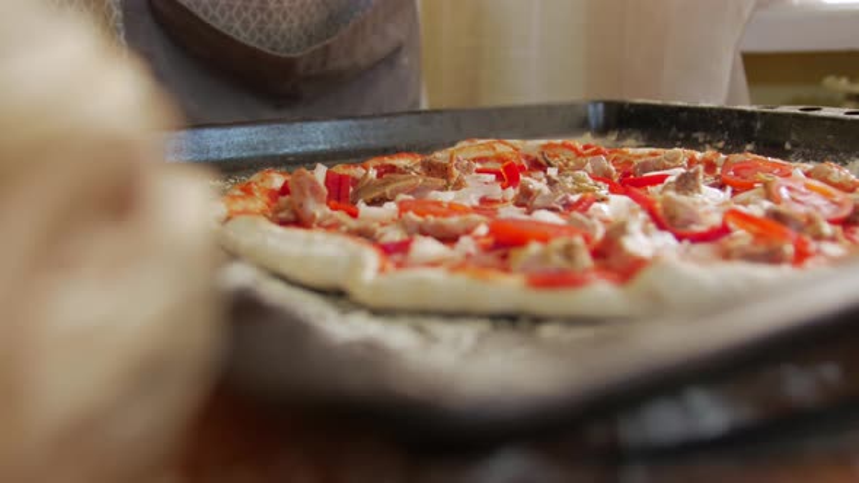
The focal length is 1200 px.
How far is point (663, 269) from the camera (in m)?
0.49
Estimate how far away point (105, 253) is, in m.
0.35
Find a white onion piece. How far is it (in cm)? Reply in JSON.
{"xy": [428, 252], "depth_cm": 55.0}
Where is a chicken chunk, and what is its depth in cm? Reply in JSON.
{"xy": [392, 186], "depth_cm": 66.1}
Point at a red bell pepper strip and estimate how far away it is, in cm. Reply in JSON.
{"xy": [667, 227], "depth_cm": 57.1}
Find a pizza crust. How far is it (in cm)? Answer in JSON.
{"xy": [484, 291], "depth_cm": 50.1}
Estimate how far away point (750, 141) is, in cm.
83.4
